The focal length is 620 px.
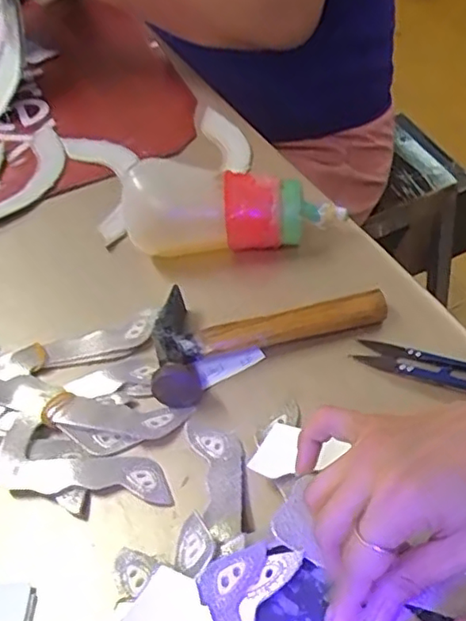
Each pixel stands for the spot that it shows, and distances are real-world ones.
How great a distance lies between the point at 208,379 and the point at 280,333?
0.056m

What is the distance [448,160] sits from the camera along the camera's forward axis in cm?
97.8

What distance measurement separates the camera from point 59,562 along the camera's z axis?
1.113 ft

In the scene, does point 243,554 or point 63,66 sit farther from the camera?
point 63,66

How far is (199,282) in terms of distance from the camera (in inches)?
19.21

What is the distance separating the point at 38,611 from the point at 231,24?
0.490 meters

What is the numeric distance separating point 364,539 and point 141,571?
0.124 metres

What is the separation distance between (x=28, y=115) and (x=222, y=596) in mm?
553

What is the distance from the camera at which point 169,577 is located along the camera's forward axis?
282 millimetres

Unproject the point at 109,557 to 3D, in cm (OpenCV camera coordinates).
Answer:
(-6.7, 13.6, 33.3)

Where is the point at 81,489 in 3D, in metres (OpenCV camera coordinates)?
(-0.088, 0.106, 0.366)

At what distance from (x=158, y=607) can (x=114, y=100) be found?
54.9 centimetres

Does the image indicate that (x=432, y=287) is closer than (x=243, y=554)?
No

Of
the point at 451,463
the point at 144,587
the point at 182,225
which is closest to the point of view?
the point at 451,463

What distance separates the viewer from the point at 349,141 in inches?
30.34

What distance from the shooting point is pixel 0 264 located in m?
0.534

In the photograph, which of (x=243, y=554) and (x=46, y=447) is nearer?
(x=243, y=554)

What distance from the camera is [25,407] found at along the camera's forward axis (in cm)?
42.2

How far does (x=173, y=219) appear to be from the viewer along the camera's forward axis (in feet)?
1.584

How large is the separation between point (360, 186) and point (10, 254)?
0.424m

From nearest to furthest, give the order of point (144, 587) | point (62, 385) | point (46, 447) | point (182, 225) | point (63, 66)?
point (144, 587)
point (46, 447)
point (62, 385)
point (182, 225)
point (63, 66)

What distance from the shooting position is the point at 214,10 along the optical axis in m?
0.589

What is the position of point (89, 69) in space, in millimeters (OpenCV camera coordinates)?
(-141, -239, 739)
